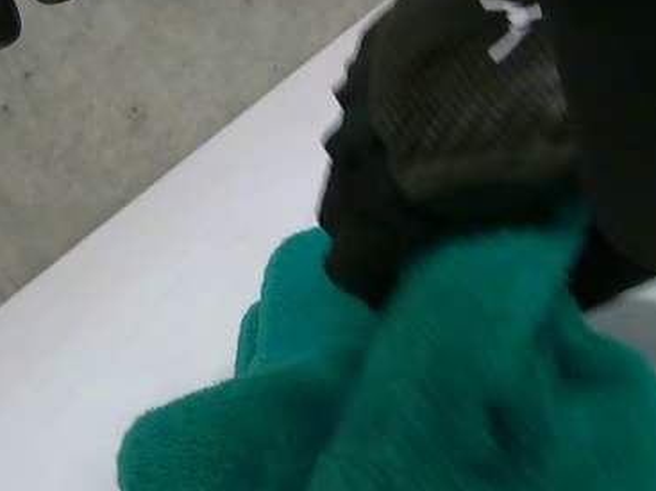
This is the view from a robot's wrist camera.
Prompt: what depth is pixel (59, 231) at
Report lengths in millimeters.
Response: Around 691 millimeters.

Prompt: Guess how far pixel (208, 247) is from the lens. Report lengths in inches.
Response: Its depth is about 21.0 inches.

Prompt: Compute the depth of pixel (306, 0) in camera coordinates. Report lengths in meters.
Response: The depth is 0.861 meters.

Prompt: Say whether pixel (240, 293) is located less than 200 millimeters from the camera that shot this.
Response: no

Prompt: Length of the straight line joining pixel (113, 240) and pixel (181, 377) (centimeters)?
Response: Around 29.1 centimeters.

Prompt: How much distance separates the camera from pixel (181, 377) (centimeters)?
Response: 40.5 centimeters or so.

